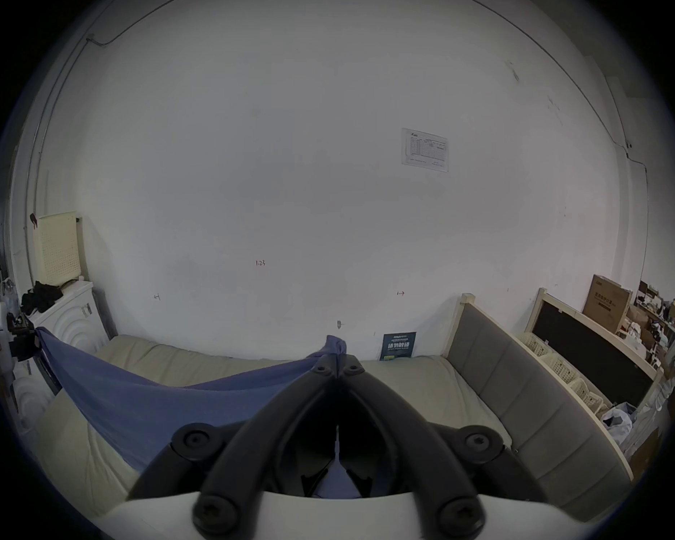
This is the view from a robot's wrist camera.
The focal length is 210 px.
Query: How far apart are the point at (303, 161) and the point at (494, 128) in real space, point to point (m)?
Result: 0.976 m
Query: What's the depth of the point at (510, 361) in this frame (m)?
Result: 0.496 m
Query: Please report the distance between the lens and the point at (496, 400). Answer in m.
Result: 0.499 m
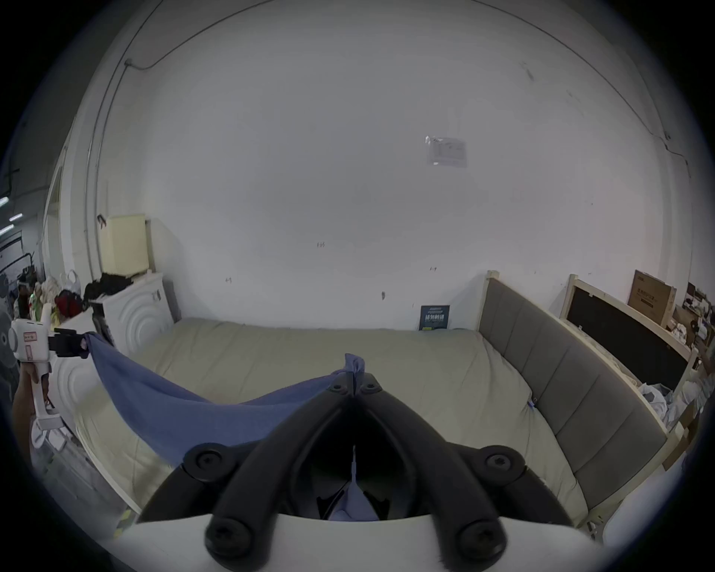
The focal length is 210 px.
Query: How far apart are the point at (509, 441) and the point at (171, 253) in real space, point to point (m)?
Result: 2.125 m
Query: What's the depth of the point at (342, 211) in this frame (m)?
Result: 1.039 m
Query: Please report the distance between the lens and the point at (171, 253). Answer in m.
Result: 1.170 m
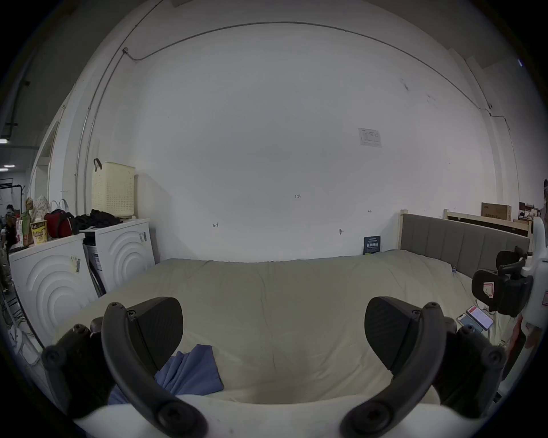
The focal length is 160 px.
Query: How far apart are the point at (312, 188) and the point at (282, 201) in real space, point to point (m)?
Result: 0.241 m
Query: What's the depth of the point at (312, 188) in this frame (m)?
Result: 1.171 m
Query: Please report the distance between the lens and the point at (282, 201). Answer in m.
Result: 1.182 m
